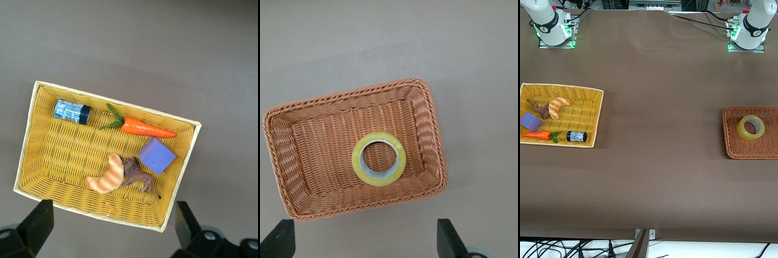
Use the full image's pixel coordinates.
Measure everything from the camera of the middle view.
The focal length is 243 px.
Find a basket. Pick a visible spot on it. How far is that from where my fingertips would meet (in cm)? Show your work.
Where the fingertips would meet: pixel (366, 224), depth: about 16.4 cm
Basket: pixel (280, 162), depth: about 49.3 cm
Forward = object depth - fingertip depth = 49.3 - 16.4 = 32.9 cm
Right of the fingertips: about -19.7 cm
Down from the fingertips: about -0.3 cm
Total distance = sqrt(forward^2 + right^2 + down^2) = sqrt(32.9^2 + (-19.7)^2 + (-0.3)^2) = 38.3 cm
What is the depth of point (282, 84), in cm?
52.9
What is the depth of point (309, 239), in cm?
56.3
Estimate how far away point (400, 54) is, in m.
0.526
